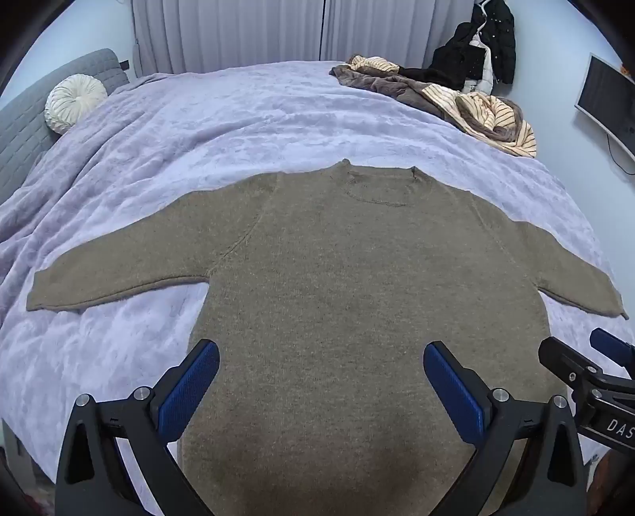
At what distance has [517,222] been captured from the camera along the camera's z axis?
10.96 inches

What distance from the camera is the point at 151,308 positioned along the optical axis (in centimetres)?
24.5

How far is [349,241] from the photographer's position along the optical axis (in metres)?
0.274

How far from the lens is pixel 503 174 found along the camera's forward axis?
0.344 metres

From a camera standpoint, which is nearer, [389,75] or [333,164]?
[333,164]

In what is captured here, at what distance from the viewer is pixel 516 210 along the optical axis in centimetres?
30.5

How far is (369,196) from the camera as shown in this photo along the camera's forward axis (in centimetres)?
32.2

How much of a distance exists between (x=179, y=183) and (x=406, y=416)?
0.531 meters

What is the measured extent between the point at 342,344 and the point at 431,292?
0.103 metres

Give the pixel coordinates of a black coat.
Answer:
(476, 52)

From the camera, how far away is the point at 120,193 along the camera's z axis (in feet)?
1.360

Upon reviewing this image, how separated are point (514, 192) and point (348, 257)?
13.86 inches

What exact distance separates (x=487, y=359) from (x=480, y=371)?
15 mm

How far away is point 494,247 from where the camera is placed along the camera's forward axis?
0.836 ft

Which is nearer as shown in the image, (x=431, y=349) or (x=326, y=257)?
(x=431, y=349)

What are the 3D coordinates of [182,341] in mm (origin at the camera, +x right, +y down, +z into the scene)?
(-142, 73, 218)

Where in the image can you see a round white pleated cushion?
(73,103)

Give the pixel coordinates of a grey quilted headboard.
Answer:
(24,131)

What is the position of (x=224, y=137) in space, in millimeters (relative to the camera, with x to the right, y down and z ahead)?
(-218, -308, 472)

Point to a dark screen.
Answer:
(605, 103)

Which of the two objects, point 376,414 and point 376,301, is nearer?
point 376,414
